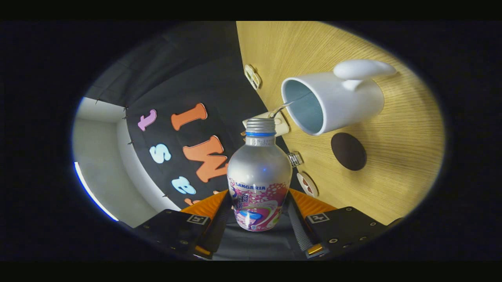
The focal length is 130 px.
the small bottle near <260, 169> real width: 2 inches
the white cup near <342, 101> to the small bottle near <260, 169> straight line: 3 inches
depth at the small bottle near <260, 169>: 4 inches
